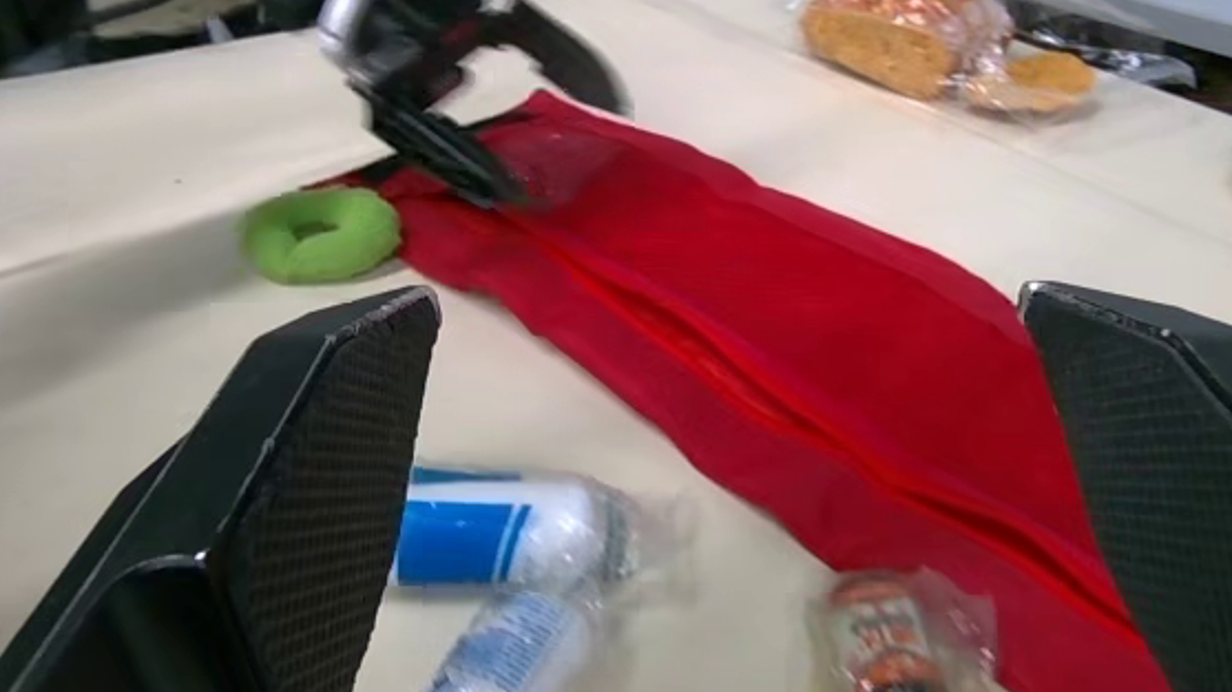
Prompt: The green roll — how long is it? In millimetres, please.
Response: 73 mm

